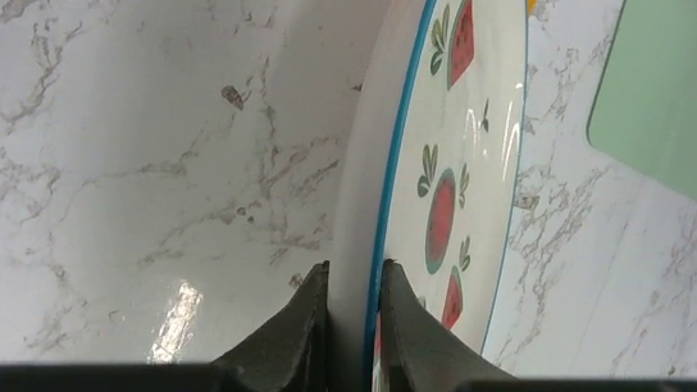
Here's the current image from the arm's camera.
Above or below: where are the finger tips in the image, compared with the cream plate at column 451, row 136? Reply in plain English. The finger tips appear below the cream plate at column 451, row 136 in the image.
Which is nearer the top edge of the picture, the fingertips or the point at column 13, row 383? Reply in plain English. The fingertips are nearer the top of the picture than the point at column 13, row 383.
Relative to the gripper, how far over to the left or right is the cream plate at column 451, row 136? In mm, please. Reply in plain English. About 39 mm to the right.
